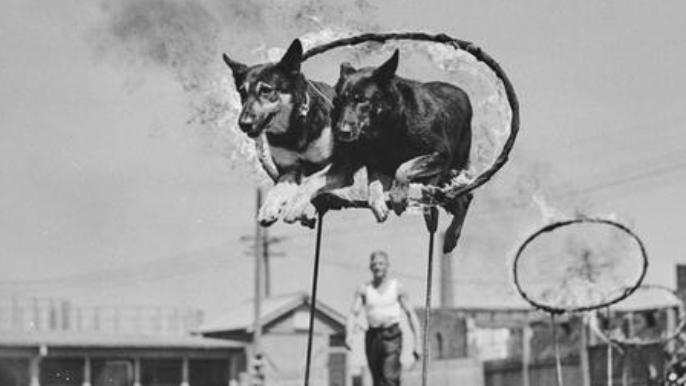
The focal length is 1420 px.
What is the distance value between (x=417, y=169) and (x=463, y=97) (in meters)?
1.21

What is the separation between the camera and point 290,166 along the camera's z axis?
10.4 meters

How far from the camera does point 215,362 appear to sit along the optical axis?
154ft

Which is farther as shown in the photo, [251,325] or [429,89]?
[251,325]

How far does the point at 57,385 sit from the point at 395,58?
35760mm

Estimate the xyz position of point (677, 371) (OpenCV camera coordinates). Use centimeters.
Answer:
(728, 388, 3066)

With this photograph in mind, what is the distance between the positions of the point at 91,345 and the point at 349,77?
3431 cm

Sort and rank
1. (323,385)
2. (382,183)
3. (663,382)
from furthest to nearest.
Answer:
(323,385), (663,382), (382,183)

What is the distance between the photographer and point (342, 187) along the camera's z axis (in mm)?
10284

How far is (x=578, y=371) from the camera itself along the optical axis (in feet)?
117

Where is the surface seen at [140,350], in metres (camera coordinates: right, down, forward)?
(-6.31, 4.88, 44.26)

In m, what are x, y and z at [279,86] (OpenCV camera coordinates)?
(-0.44, -0.74, 9.85)

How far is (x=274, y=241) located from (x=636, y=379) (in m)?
41.3

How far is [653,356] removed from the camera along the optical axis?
32.0m

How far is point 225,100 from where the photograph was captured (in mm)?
11615

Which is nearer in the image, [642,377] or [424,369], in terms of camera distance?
[424,369]

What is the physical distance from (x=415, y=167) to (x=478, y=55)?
948 mm

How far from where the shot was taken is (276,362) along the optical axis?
171 feet

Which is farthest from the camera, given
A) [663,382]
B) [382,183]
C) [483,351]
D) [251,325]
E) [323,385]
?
[483,351]

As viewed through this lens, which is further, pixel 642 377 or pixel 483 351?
pixel 483 351

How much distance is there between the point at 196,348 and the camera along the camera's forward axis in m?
45.7

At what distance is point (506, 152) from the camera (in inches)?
409

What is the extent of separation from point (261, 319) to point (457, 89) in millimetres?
39792
